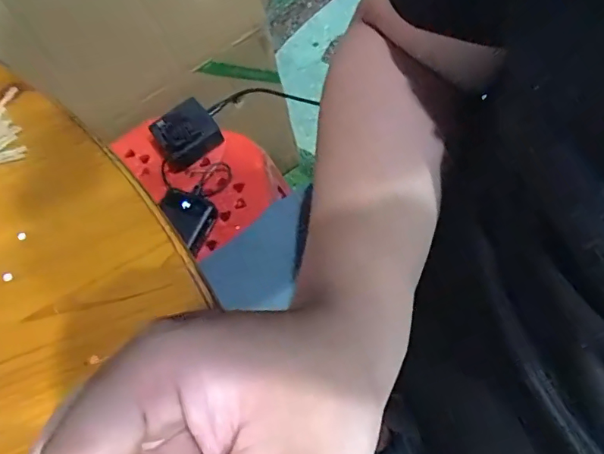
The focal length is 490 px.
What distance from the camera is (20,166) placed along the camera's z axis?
0.346 metres

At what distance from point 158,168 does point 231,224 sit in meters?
0.141

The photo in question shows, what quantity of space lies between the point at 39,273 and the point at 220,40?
3.054 feet

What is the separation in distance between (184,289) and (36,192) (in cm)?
13.3

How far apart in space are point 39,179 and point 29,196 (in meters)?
0.014

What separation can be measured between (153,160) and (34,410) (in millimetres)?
451

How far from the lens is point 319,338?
0.614 feet

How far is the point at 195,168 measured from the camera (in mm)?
668

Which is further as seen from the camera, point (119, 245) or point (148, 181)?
point (148, 181)

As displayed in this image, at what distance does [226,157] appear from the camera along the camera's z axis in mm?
660

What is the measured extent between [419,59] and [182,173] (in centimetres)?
43.9

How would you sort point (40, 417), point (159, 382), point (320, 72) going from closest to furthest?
point (159, 382) < point (40, 417) < point (320, 72)

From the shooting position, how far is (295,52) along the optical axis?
1322 millimetres

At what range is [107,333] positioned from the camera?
0.293 m

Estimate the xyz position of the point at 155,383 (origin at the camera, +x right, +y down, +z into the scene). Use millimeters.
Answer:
(-46, 49, 154)

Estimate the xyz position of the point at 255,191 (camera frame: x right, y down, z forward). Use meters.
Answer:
(-0.062, -0.047, 0.648)

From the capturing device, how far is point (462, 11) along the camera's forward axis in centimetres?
27.6

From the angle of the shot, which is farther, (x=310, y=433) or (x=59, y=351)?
(x=59, y=351)

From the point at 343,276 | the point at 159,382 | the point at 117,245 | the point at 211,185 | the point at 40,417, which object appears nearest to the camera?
the point at 159,382

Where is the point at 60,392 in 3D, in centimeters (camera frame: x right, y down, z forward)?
(-14.1, 9.6, 28.2)

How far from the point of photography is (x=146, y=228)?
12.57 inches

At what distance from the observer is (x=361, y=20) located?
33.5 cm

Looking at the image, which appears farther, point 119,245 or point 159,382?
point 119,245
